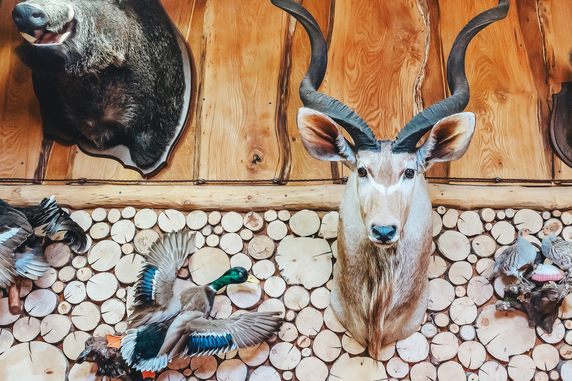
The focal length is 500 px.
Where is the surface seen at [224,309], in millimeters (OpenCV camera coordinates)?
(-287, 563, 2421)

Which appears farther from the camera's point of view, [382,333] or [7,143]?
[7,143]

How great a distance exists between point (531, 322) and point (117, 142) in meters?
2.28

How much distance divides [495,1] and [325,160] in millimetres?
1540

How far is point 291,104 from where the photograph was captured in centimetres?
278

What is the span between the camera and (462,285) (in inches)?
93.6

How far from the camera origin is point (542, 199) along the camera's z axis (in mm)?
2469

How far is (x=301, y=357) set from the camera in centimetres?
234

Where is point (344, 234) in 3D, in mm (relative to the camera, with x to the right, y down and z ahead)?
(258, 196, 2206)

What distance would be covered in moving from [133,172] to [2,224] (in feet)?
2.09

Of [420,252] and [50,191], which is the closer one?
[420,252]

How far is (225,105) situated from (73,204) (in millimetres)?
930

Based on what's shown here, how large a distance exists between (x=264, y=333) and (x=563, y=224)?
157cm

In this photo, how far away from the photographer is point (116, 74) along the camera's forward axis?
9.38 ft

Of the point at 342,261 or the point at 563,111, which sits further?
the point at 563,111

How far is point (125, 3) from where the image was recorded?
2.94 meters

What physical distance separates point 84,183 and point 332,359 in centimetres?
154

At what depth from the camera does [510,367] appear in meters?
2.26

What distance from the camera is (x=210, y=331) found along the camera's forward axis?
2.24 metres

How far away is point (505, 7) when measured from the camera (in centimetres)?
222

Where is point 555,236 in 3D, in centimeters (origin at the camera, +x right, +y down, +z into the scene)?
(131, 22, 237)
